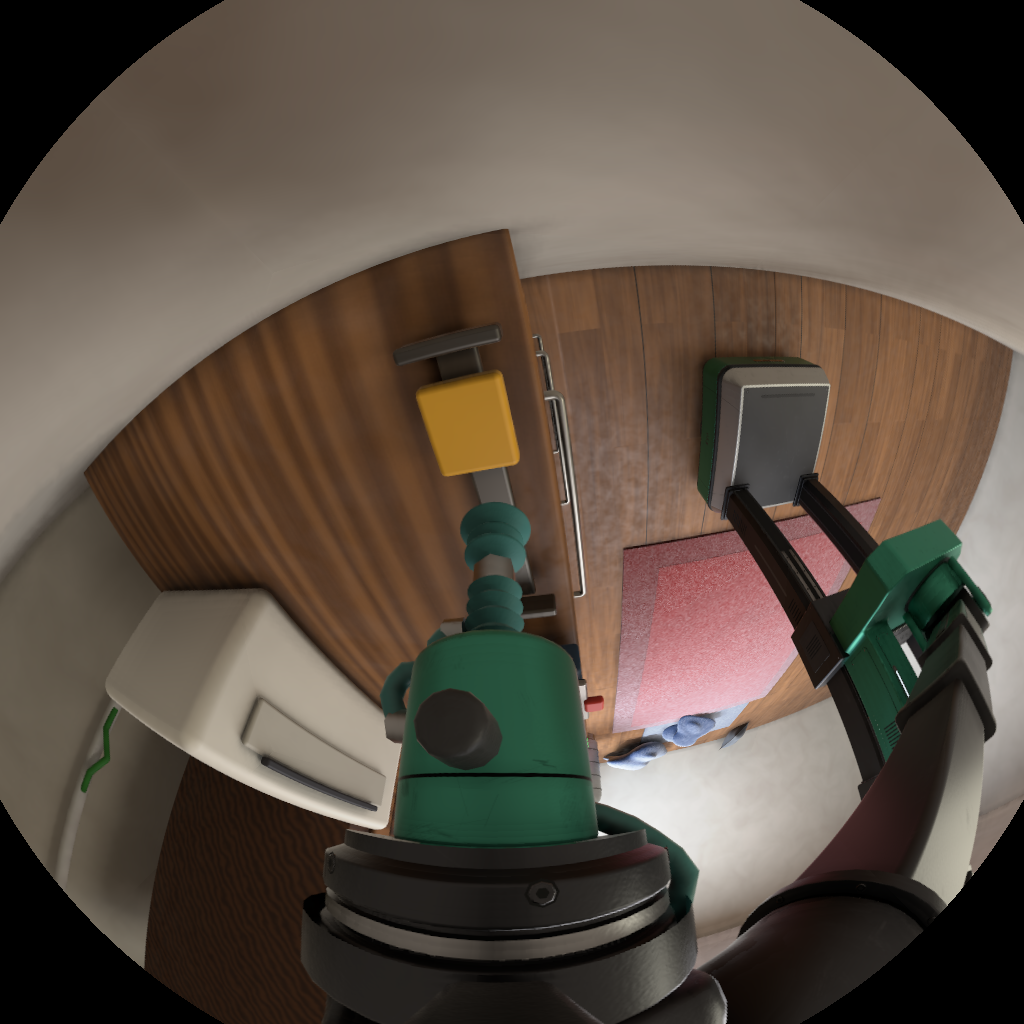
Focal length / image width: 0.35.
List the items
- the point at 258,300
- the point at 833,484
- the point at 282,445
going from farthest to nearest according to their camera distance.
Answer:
the point at 833,484 > the point at 282,445 > the point at 258,300

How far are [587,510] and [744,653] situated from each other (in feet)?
6.367

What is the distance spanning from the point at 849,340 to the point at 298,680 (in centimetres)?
200.2

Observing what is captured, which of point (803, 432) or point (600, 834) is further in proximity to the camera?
point (600, 834)

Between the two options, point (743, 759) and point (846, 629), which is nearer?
point (846, 629)

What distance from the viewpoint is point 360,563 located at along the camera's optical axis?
1.022ft

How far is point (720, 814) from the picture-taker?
2.753 m

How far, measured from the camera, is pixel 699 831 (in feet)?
8.757

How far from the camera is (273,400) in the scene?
217 millimetres

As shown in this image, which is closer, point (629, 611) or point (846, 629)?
point (846, 629)

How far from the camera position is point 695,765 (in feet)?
11.291

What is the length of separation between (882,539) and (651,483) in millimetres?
2069

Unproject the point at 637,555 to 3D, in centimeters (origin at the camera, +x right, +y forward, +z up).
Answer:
(57.7, 155.1, -20.0)

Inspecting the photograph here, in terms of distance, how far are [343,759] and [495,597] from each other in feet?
1.553

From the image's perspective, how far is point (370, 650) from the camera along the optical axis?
0.406 m

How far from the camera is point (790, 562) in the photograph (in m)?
0.746

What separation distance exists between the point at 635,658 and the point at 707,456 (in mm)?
1510

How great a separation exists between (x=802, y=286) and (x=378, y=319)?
1503 millimetres

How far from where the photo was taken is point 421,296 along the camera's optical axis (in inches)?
7.10

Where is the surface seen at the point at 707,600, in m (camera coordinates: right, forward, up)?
(1.101, 1.743, -0.498)

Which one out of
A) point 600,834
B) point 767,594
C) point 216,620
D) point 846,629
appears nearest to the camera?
point 216,620

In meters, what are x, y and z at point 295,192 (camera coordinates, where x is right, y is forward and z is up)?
(-0.048, 0.045, 0.071)

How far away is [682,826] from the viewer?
2.807 m
